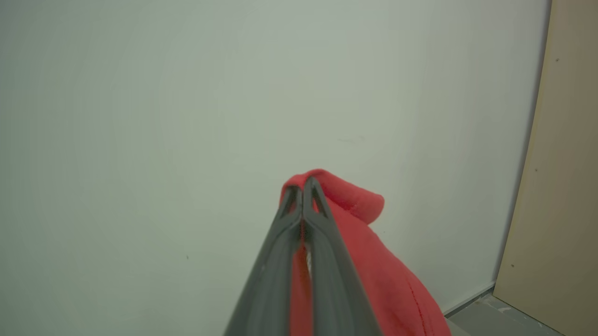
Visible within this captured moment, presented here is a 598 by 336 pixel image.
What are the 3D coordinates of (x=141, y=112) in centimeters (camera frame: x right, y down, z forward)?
(-24.3, -10.3, 34.6)

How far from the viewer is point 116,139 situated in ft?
1.12

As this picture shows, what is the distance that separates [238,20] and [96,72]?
0.736 feet

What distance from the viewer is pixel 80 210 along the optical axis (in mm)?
341

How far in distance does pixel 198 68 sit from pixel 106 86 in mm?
133

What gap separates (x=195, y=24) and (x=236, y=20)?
0.215ft

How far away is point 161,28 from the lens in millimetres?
330

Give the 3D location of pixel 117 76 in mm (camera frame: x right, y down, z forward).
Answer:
(-266, -150, 324)

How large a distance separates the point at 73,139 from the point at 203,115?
7.38 inches

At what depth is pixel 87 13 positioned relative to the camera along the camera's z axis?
29.4cm

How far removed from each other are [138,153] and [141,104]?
0.08m

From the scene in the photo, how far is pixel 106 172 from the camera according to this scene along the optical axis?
345 millimetres

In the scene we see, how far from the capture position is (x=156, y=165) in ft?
1.21

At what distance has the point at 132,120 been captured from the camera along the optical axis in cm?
34.4

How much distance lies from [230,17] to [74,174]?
0.34 metres

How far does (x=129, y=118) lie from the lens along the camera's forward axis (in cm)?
34.2

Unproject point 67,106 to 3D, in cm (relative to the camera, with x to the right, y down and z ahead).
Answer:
(-33.1, -10.4, 30.8)

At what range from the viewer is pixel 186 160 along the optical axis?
1.258 ft
